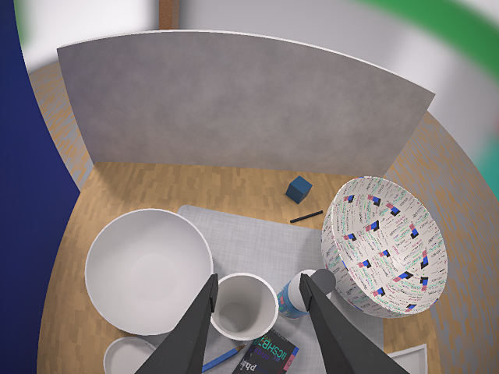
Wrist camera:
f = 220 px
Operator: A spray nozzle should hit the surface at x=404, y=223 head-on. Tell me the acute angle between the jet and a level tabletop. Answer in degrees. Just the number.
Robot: 23
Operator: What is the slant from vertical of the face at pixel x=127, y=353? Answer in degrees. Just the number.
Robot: 90
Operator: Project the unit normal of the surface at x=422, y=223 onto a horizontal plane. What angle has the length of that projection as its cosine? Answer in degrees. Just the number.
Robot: 6
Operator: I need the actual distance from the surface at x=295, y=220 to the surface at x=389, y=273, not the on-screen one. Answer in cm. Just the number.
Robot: 22
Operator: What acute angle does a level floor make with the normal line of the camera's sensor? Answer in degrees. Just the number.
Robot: 49
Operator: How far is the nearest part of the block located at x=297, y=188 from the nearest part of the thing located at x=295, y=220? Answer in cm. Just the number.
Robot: 3
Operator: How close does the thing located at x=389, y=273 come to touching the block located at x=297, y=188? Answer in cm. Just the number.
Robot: 7
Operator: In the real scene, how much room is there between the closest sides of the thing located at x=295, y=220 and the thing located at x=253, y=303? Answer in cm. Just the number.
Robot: 17
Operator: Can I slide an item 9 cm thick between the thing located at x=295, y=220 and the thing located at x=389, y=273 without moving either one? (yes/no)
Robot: no
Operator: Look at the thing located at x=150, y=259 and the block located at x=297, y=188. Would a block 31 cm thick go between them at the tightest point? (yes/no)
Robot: no
